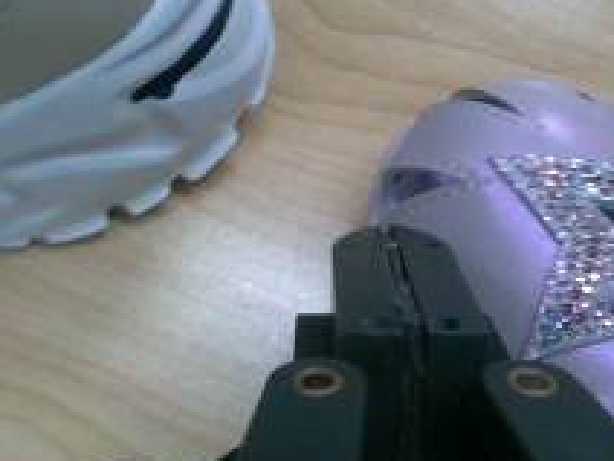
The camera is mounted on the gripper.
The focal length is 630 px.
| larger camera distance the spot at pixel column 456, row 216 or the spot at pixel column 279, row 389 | the spot at pixel column 456, row 216 |
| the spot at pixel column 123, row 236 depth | 136 millimeters |
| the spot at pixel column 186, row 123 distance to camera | 125 millimeters |
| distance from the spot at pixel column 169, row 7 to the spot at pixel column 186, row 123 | 23 millimeters |
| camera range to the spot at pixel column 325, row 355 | 86 millimeters |
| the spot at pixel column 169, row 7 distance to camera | 111 millimeters |
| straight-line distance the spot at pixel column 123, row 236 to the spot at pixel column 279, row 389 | 76 millimeters |
